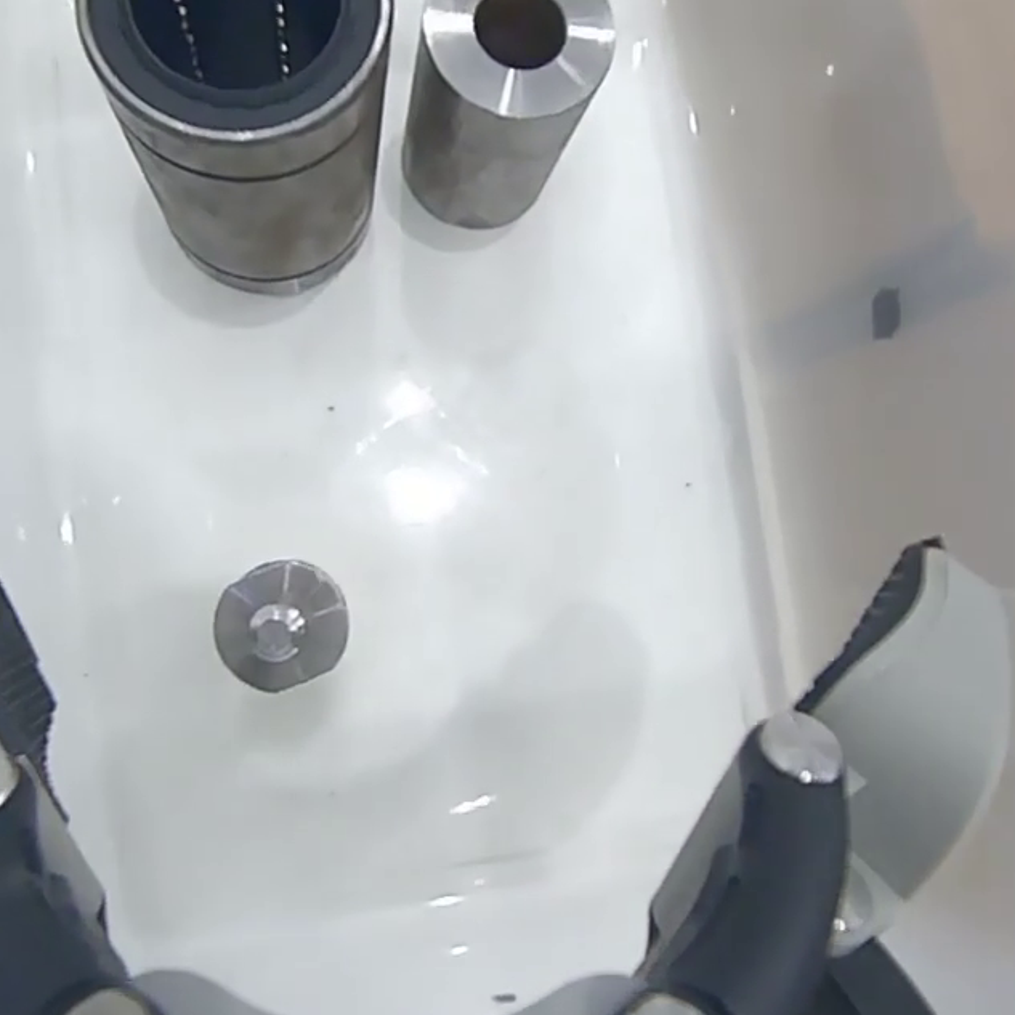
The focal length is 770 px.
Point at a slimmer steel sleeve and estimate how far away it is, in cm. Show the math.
Position in the image: (502, 87)
Endpoints: (415, 69), (594, 97)
Span in the image = √((594 − 415)² + (97 − 69)²) = 181 px
True span ≈ 3.6 cm
Depth = focal length × true span / span in the image = 770 × 3.6 / 181 = 15.3 cm
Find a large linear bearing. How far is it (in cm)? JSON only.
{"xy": [241, 130], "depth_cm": 12.3}
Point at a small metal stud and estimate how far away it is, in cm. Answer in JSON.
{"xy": [284, 622], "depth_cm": 14.1}
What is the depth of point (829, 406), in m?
0.168
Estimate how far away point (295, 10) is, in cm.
13.8
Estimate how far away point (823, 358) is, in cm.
16.8
